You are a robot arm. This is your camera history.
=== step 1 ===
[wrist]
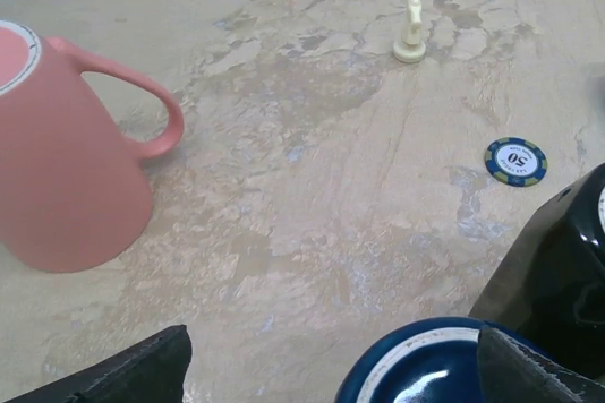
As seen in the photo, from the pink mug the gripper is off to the right.
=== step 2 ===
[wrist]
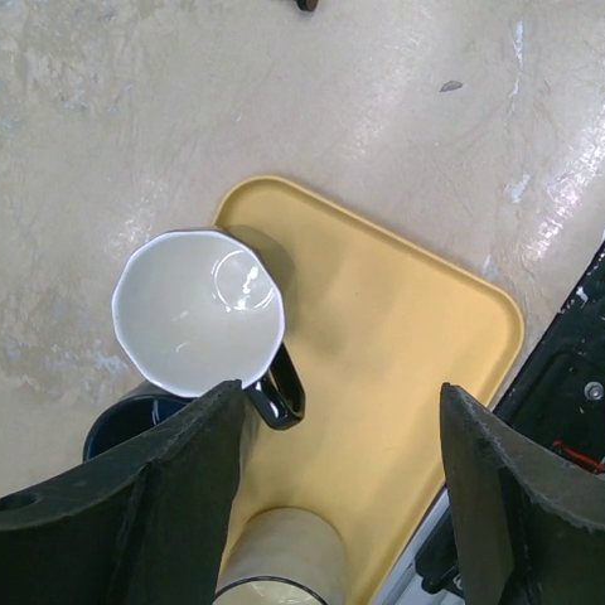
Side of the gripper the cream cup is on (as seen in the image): left
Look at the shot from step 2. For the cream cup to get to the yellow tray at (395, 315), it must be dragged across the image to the right.
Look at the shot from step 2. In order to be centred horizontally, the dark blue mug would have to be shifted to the right.
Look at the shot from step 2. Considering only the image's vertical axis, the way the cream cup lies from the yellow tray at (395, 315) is down.
